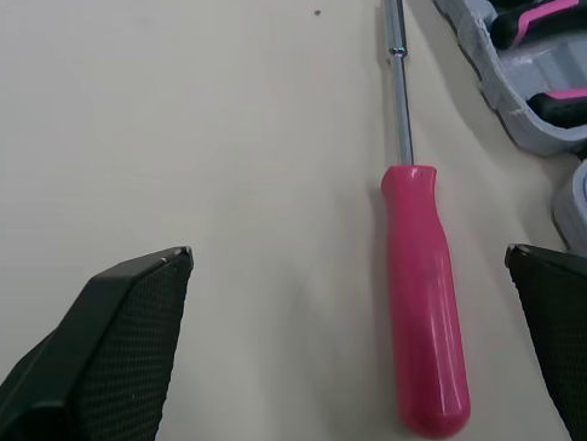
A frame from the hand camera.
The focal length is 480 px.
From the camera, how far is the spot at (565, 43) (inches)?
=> About 7.4in from the camera.
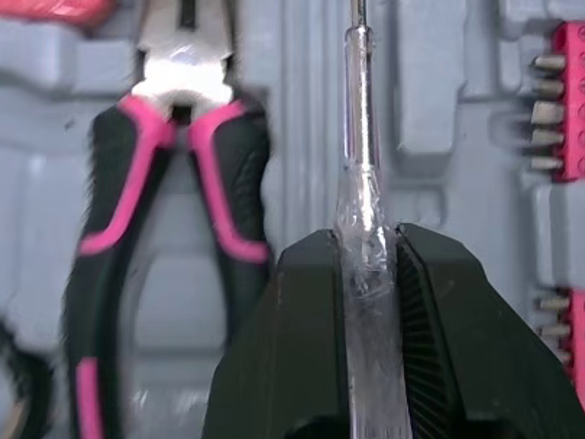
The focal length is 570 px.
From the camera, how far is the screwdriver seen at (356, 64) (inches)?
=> About 4.2in from the camera.
